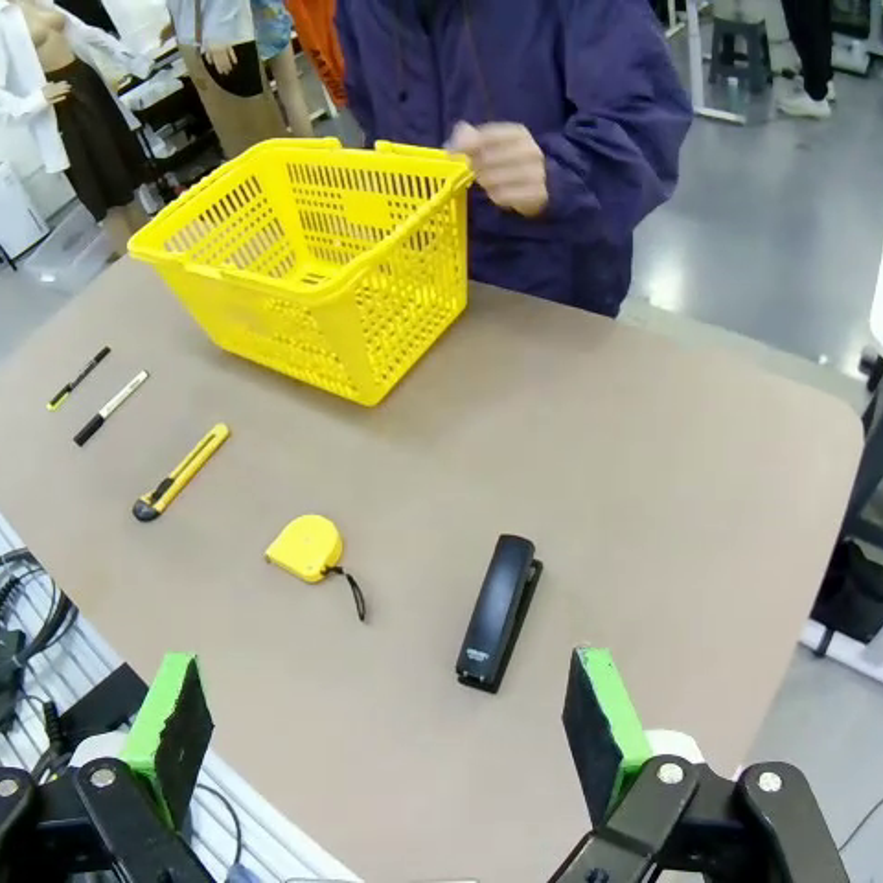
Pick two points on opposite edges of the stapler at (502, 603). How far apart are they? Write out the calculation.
True size ≈ 12.0 cm
Endpoints: (473, 687), (525, 540)
Size in pixels = √((525 - 473)² + (687 - 540)²) = 156 px
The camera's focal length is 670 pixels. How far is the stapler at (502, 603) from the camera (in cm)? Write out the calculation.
Distance = focal length × true size / size in pixels = 670 × 12.0 / 156 = 51.5 cm
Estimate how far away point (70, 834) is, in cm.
8.3
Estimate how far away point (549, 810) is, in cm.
41.9
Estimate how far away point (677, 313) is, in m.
1.972
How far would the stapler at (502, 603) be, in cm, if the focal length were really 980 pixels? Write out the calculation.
Distance = focal length × true size / size in pixels = 980 × 12.0 / 156 = 75.4 cm
